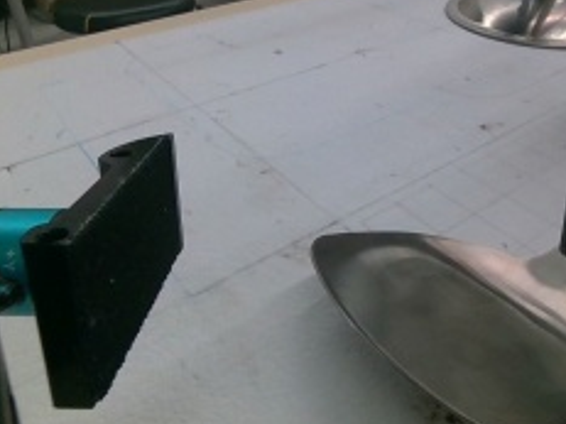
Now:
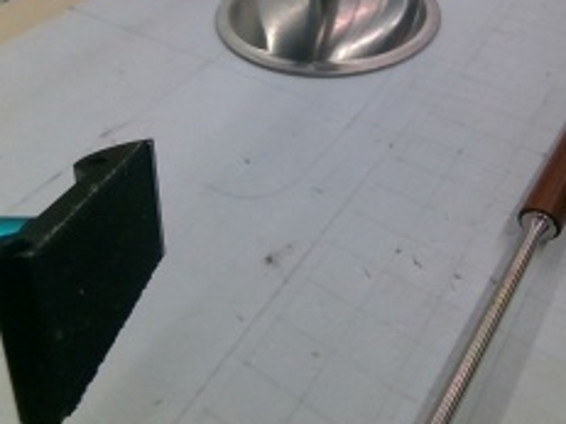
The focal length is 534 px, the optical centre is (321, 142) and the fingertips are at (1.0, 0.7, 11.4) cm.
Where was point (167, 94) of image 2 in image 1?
[405, 39]
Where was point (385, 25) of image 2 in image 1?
out of view
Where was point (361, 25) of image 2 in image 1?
out of view
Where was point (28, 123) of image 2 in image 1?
[302, 40]
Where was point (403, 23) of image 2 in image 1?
out of view
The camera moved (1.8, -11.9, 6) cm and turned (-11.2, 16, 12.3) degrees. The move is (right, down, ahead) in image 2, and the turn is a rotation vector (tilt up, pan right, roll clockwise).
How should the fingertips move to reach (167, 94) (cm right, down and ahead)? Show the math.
Same point in image 1: (405, 39)
Lens distortion: small
Corrected for the turn = (405, 39) rotated by (11.2, -16, -12.3) degrees = (219, -75)
Disparity in y = -75 - 94 = -169 px
Pixels from centre = -75 - 142 = -217 px
Depth = (focal length * move down - pixels from centre * move ahead) / disparity = (534 * (-11.9) - (-217) * 6) / (-169) = (-6354.6 - (-1302)) / (-169) = -5052.6 / (-169) = 29.9 cm
Right of the camera = (x - centre x) * depth / focal length = (167 - 321) * 29.9 / 534 = -8.6 cm
Down from the camera = (y - centre y) * depth / focal length = (94 - 142) * 29.9 / 534 = -2.7 cm
From the fingertips = (right, down, depth) - fingertips = (-8.6, -2.7, 29.9) - (1.0, 0.7, 11.4) = (-9.6, -3.4, 18.5) cm
Between the fingers? no
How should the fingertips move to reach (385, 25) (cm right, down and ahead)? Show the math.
Same point in image 1: out of view, so can't triangulate
Estimated depth: about 33.5 cm
Right of the camera = (x - centre x) * depth / focal length = (385 - 321) * 33.5 / 534 = 4.0 cm
Down from the camera = (y - centre y) * depth / focal length = (25 - 142) * 33.5 / 534 = -7.3 cm
From the fingertips = (right, down, depth) - fingertips = (4.0, -7.3, 33.5) - (1.0, 0.7, 11.4) = (3.0, -8.0, 22.1) cm
Between the fingers? no
